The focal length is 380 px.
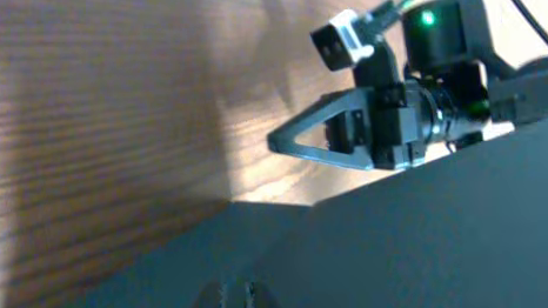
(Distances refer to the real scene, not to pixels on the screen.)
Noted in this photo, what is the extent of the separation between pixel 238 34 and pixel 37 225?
23.7 centimetres

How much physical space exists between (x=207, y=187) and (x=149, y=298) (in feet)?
0.419

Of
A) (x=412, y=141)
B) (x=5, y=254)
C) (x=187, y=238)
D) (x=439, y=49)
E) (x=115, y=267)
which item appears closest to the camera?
(x=5, y=254)

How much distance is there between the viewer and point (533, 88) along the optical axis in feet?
1.018

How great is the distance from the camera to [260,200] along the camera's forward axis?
38.5 cm

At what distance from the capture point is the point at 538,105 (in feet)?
1.015

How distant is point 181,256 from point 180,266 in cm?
1.5

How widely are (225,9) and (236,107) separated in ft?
0.283

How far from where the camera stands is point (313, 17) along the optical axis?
0.487 m

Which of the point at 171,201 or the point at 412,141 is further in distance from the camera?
the point at 412,141

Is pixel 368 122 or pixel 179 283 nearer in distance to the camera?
pixel 179 283

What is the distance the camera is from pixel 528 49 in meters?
0.761

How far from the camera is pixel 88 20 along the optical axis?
226 mm

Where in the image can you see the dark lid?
(425, 260)

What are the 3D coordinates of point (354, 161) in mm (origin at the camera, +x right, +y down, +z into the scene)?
(64, 6, 316)

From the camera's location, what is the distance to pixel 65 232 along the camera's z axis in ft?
0.694

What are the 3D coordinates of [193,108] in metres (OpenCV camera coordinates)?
(-0.065, -0.036, 0.304)

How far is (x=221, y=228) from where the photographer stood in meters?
0.286
